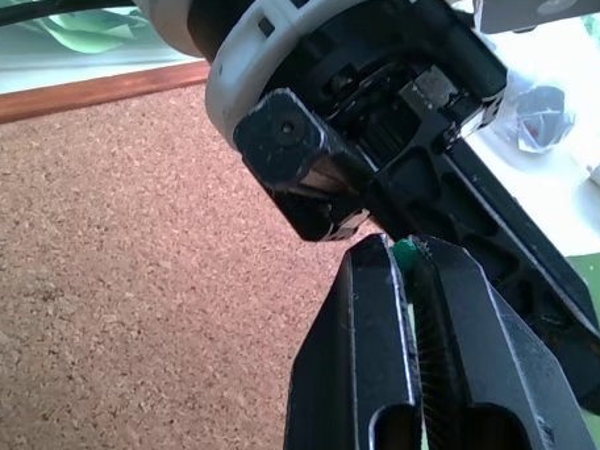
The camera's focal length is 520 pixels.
Input: In this image, which is closer: pixel (x=61, y=296) or pixel (x=249, y=38)? Format: JSON
Output: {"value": "pixel (x=249, y=38)"}
Input: In this image, which is closer: pixel (x=205, y=446) or pixel (x=63, y=194)? Format: JSON
Output: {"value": "pixel (x=205, y=446)"}
Input: In this image, which is closer: pixel (x=138, y=432) or pixel (x=596, y=325)? Format: JSON
Output: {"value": "pixel (x=596, y=325)"}
Input: What's the 3D distance pixel (x=138, y=432) to pixel (x=63, y=194), in inches? Roughly is fine. Format: JSON
Output: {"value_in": 4}
Input: Is pixel (x=246, y=382) less than 4 in from the camera? Format: JSON
Output: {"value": false}
Input: Determine the distance from pixel (x=61, y=296) to pixel (x=246, y=382). (in inches) Roughly is fine. Format: JSON
Output: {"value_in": 3}
